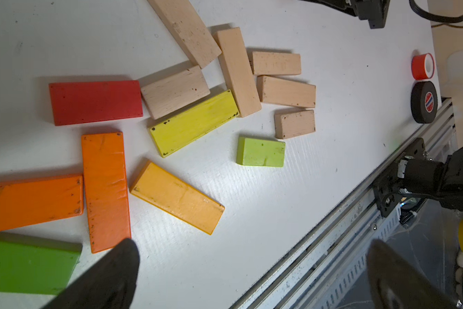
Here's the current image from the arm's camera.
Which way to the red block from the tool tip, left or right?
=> Going by the photo, left.
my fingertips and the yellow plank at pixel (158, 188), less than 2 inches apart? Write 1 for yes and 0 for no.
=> 0
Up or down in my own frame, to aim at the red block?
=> Move the hand up.
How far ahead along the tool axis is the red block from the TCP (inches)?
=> Approx. 4.3 inches.
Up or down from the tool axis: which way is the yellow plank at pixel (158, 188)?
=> The gripper should go down.
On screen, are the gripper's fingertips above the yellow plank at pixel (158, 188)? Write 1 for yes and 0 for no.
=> 0.
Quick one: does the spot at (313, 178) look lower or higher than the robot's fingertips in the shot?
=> The spot at (313, 178) is higher in the shot.
